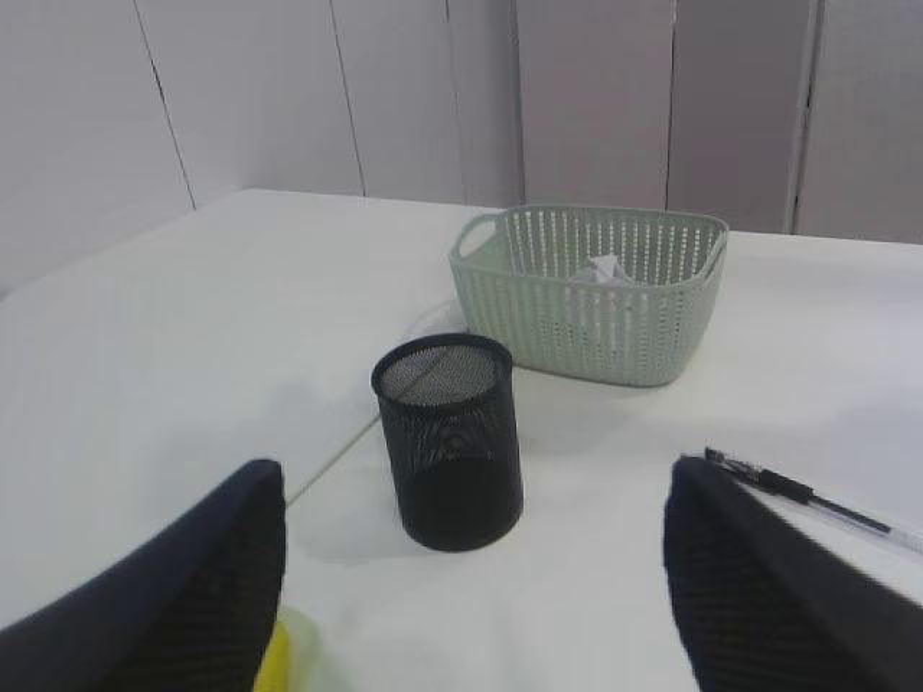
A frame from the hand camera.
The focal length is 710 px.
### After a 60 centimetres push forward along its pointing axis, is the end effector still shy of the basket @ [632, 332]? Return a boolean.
False

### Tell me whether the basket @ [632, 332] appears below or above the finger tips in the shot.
The basket @ [632, 332] appears above the finger tips in the shot.

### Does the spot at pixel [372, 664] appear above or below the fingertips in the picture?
In the picture, the spot at pixel [372, 664] is below the fingertips.

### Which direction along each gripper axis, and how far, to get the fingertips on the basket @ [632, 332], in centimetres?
Go 12.1 centimetres right, 12.3 centimetres down and 38.8 centimetres forward.

